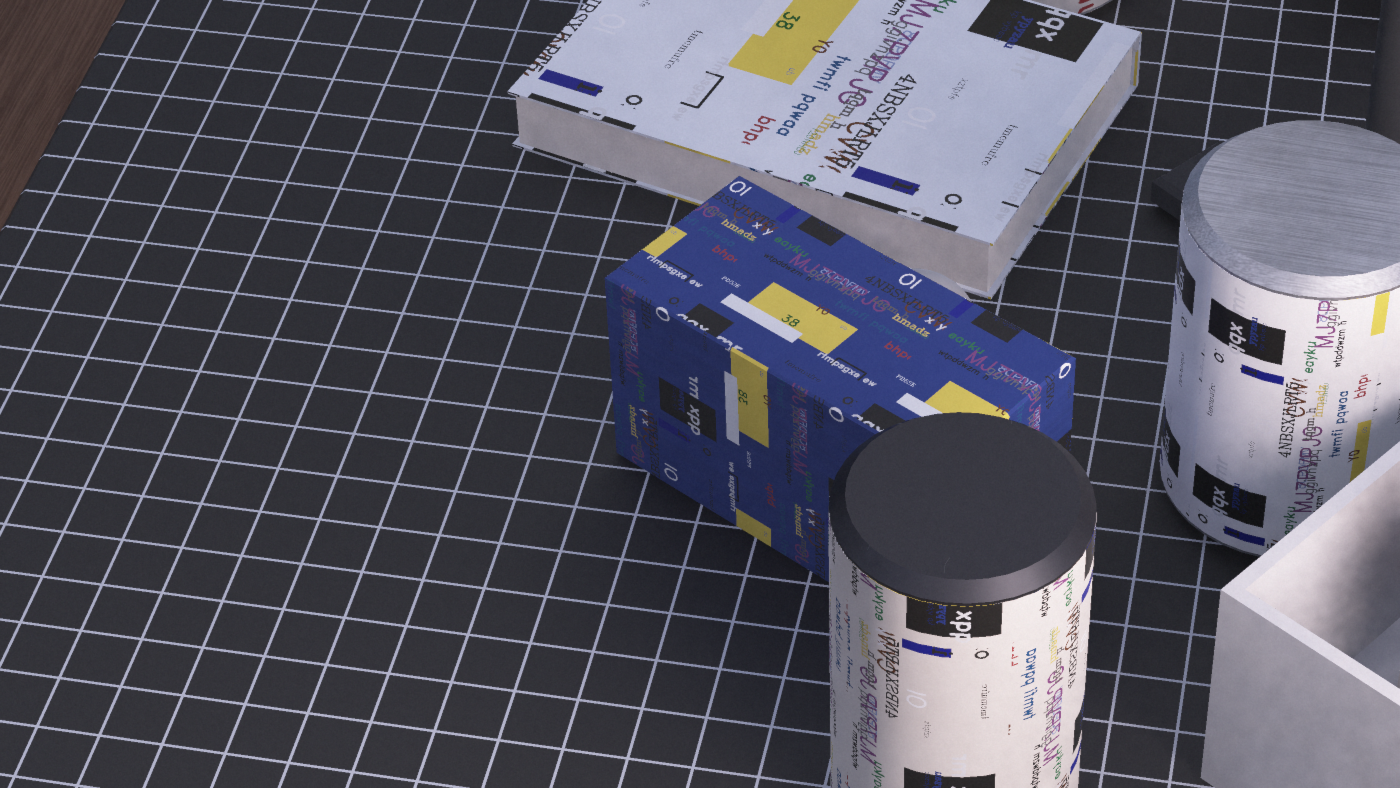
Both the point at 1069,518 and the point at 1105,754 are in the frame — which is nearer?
the point at 1069,518

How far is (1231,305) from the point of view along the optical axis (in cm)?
92.9

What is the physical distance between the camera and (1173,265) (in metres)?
1.083

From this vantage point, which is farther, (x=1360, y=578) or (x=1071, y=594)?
(x=1360, y=578)

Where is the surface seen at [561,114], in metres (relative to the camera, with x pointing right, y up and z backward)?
(-0.045, 0.091, -1.118)

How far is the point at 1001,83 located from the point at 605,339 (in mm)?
161

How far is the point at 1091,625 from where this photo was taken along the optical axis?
974 mm

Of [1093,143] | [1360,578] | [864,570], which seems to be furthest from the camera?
[1093,143]

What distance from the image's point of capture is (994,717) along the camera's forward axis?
2.792 feet

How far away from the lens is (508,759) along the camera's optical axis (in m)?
0.945

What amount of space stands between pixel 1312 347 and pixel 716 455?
177 millimetres

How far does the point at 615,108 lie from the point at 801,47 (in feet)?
0.223

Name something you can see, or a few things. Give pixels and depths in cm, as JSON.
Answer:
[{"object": "can", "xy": [1282, 328], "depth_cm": 92.4}, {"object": "book", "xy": [842, 112], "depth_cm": 110.7}]

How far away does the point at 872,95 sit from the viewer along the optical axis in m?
1.113

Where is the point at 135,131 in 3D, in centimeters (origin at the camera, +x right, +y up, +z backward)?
(-19.0, 8.8, -114.9)

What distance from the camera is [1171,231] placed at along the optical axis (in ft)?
3.593

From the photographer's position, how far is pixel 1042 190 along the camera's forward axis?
3.593 ft

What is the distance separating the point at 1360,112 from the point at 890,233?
17.4 centimetres
